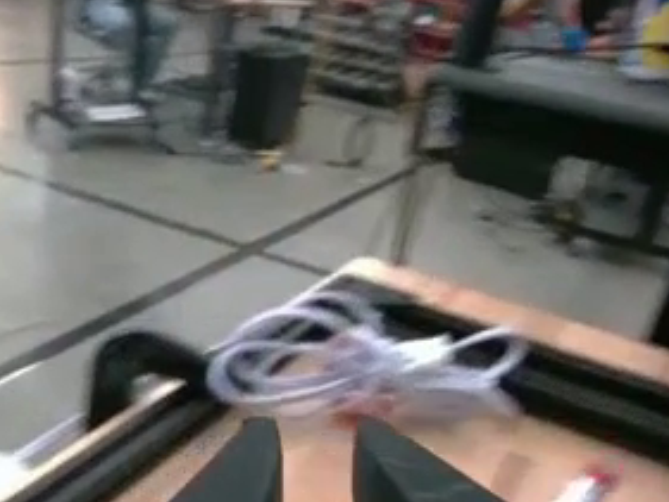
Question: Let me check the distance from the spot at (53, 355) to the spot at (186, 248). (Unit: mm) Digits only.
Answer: 903

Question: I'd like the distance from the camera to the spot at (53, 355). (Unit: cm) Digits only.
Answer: 194.7

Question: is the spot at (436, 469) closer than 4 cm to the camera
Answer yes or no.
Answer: no

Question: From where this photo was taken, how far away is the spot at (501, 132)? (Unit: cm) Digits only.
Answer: 85.8

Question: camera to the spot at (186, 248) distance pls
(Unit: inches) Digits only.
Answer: 109.5

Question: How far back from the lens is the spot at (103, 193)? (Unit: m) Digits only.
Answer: 3.193

